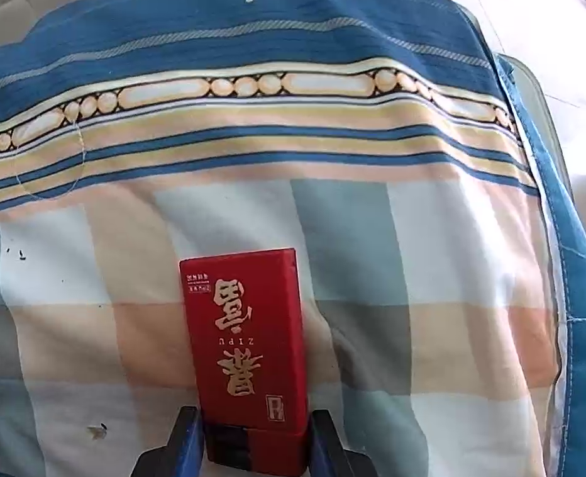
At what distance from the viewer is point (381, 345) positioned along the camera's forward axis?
0.107 meters

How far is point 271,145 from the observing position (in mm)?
114

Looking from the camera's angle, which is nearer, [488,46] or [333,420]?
[333,420]

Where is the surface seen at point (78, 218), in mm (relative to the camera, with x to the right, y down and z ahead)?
(-69, -9, 113)

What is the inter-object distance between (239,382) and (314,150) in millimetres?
70

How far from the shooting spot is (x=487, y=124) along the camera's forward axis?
12.2 cm

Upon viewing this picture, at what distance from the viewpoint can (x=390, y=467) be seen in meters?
0.103

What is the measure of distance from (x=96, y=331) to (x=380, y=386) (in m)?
0.090

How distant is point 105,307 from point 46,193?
0.047m

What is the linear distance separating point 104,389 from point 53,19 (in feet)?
0.524

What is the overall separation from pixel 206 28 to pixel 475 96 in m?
0.097

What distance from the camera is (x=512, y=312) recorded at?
0.108 meters

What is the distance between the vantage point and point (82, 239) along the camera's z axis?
112mm

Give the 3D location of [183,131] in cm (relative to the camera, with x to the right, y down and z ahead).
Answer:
(-3.3, -3.4, 11.4)

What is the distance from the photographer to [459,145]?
11.6 centimetres

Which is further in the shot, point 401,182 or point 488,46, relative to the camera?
point 488,46

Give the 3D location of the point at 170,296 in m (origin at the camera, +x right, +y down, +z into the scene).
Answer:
(-0.037, 0.017, 0.110)

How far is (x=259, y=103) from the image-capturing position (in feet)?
0.378

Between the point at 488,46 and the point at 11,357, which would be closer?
the point at 11,357

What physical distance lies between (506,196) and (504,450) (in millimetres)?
84

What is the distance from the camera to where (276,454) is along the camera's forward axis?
97 millimetres
